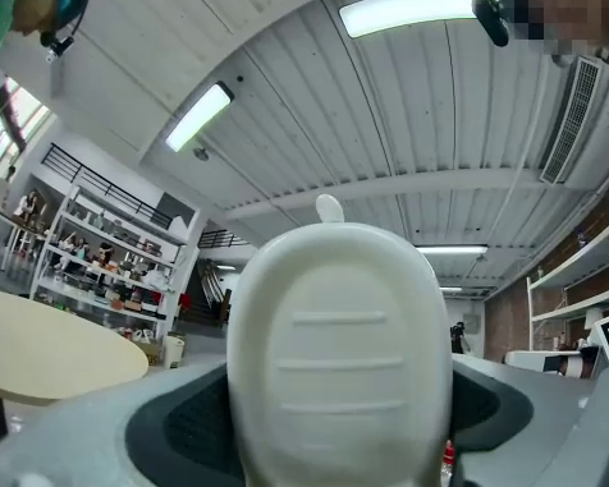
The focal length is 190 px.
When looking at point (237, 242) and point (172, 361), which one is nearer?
point (172, 361)

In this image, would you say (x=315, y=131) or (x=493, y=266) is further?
(x=493, y=266)

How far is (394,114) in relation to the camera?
1.406m

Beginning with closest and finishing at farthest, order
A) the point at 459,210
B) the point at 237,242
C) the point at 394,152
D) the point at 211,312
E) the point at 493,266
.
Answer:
the point at 394,152 < the point at 459,210 < the point at 493,266 < the point at 211,312 < the point at 237,242

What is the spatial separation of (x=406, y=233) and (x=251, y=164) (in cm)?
262.2

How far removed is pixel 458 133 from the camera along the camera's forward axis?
1283 mm

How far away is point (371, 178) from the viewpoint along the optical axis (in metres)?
2.172

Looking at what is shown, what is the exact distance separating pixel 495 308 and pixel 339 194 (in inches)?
198.63

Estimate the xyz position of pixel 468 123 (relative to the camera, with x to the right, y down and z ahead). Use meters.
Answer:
(1.338, -1.084, 1.158)

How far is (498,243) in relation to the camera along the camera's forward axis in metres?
2.299

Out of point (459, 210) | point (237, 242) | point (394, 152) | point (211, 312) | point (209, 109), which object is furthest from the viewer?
point (237, 242)

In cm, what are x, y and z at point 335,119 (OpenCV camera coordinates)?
(25.9, -116.5, 164.2)

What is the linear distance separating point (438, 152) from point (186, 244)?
12.116ft

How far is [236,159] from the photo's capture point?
8.059 feet

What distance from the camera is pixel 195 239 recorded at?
10.877 feet

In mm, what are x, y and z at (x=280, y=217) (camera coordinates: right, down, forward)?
(-444, -479, 3623)

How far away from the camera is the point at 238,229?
4.192m

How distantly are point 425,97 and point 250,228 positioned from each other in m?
3.950

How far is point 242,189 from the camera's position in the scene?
3.076 m

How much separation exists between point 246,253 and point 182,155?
3.910m

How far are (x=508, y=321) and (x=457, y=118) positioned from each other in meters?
4.417

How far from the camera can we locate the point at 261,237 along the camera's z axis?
15.297ft

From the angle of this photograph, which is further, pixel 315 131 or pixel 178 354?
pixel 178 354
